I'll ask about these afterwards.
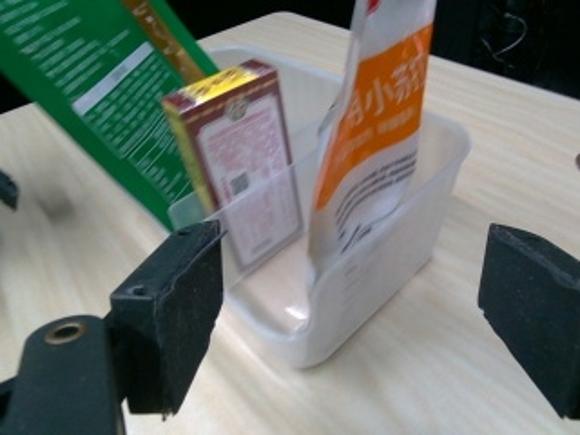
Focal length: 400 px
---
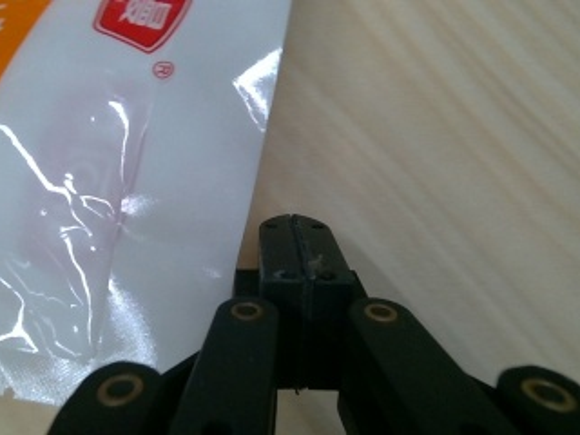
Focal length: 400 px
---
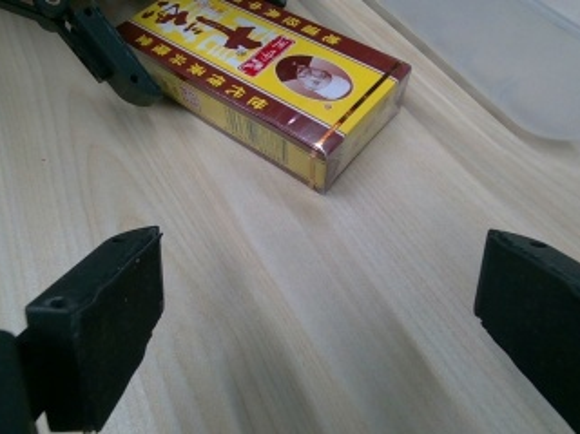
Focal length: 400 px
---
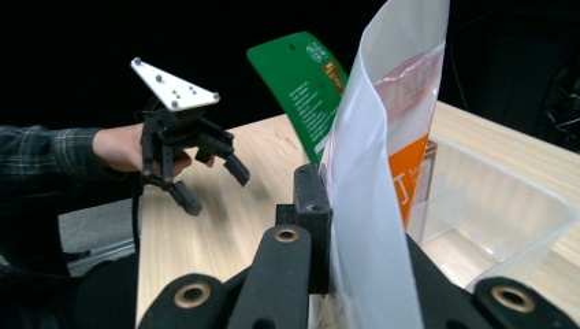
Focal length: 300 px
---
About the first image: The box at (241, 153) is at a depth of 9 inches.
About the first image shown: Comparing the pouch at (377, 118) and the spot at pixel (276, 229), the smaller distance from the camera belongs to the pouch at (377, 118).
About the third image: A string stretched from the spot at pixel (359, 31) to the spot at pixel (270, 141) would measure 4 inches.
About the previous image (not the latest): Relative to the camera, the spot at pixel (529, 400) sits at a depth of 5 inches.
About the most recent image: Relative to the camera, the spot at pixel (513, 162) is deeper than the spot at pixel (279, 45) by 6 inches.
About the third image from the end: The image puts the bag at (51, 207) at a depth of 4 inches.
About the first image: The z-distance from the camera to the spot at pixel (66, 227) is 13 inches.
